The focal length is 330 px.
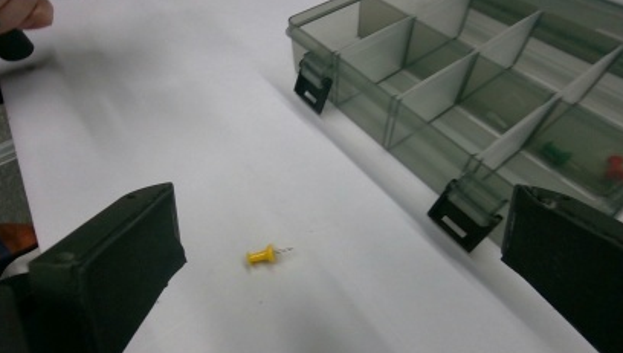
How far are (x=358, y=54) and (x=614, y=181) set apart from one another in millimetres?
148

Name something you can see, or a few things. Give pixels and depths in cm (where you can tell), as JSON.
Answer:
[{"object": "yellow pushpin", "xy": [264, 255], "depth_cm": 16.0}, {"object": "open organizer box", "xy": [416, 83]}]

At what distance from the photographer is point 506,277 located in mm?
156

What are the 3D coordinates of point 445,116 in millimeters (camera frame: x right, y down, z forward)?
(86, -38, 212)

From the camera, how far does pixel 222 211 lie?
0.18m

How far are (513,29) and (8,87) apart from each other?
360 mm

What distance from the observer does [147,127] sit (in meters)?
0.22

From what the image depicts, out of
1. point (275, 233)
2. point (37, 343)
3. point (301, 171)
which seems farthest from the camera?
point (301, 171)

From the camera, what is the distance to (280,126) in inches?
8.52

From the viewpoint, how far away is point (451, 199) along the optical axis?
15.5 cm

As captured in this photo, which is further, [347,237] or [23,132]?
[23,132]

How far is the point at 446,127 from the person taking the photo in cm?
20.7

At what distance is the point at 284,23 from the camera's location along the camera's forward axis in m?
0.29

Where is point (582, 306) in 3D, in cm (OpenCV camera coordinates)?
(5.6, 2.7, 6.9)

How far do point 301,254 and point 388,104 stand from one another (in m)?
0.09

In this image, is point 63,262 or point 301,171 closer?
point 63,262

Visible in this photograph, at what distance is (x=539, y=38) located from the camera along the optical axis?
0.22 meters

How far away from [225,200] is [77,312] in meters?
0.13
